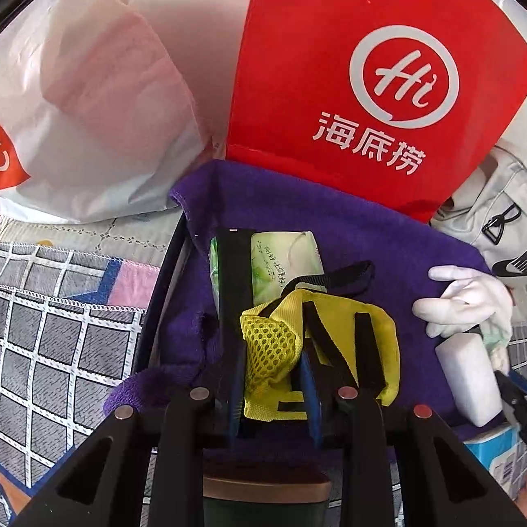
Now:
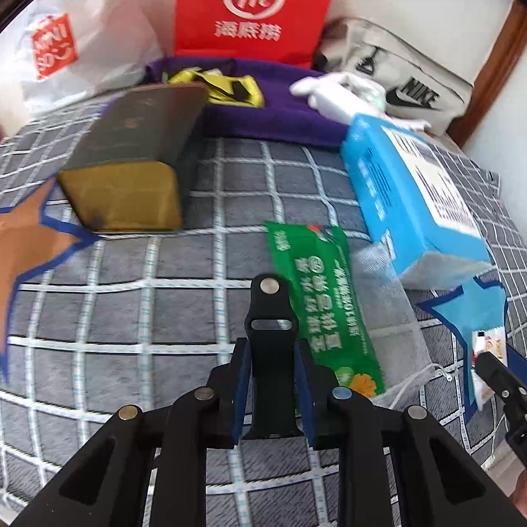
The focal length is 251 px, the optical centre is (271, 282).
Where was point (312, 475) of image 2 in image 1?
out of view
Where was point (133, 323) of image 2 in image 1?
out of view
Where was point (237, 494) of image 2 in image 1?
out of view
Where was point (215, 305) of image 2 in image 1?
out of view
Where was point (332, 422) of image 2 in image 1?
on the gripper
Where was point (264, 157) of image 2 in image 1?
hidden
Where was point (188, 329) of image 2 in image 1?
out of view
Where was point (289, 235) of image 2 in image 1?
out of view
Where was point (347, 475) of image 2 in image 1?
on the gripper
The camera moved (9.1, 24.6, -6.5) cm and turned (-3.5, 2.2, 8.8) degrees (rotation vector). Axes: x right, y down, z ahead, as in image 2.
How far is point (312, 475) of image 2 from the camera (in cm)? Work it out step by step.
Same point in image 1: out of view, so can't triangulate
Estimated depth ≈ 10.7 cm
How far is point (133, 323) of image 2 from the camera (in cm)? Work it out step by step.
Same point in image 1: out of view, so can't triangulate
Estimated depth ≈ 12.4 cm
